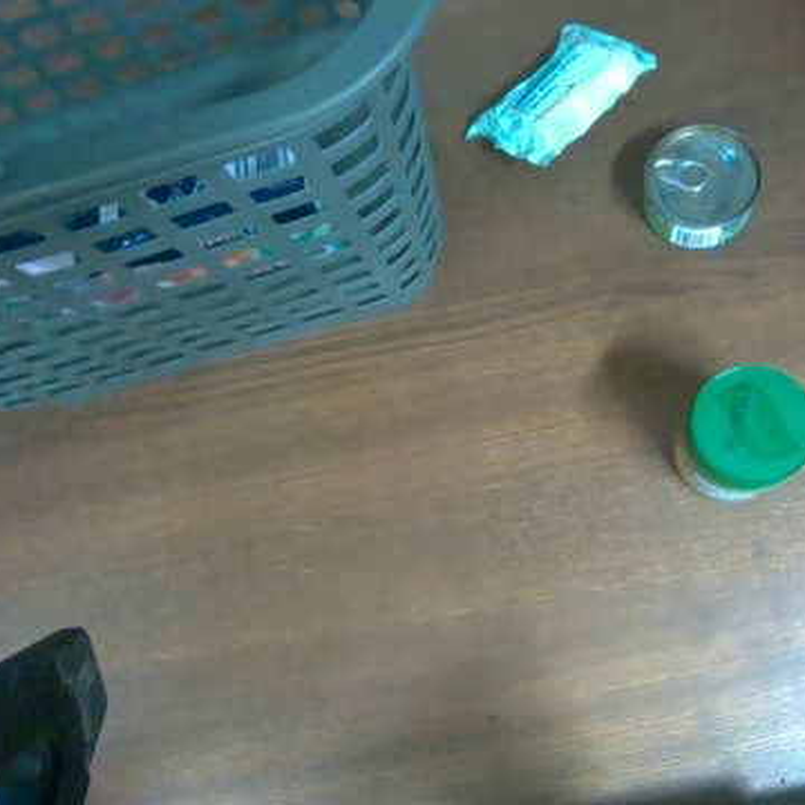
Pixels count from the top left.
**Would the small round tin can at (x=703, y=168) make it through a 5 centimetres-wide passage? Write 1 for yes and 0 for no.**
0

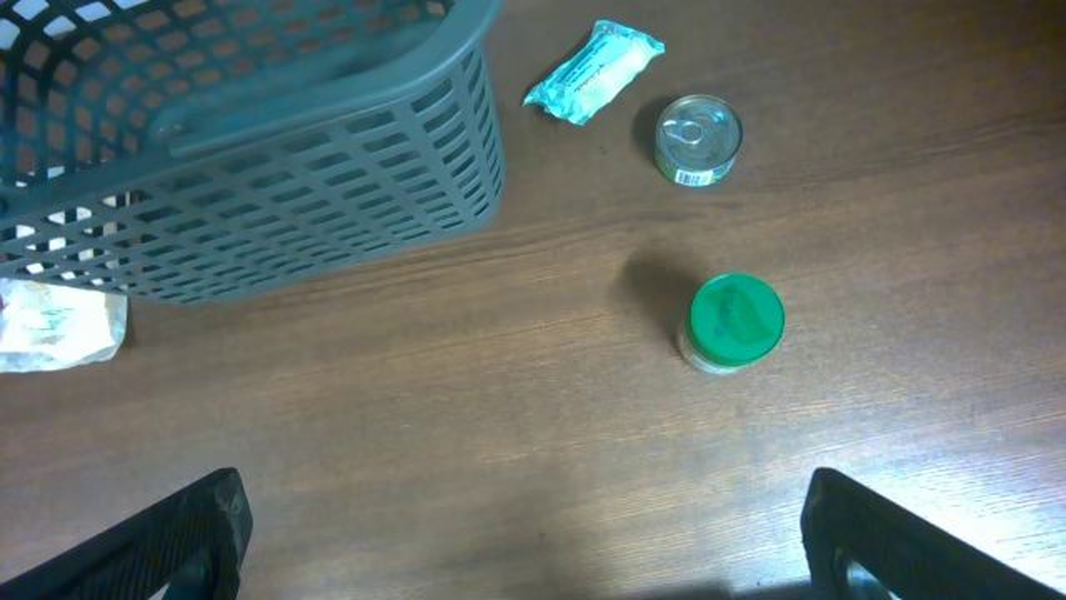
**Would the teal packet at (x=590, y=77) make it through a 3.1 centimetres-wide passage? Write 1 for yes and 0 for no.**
0

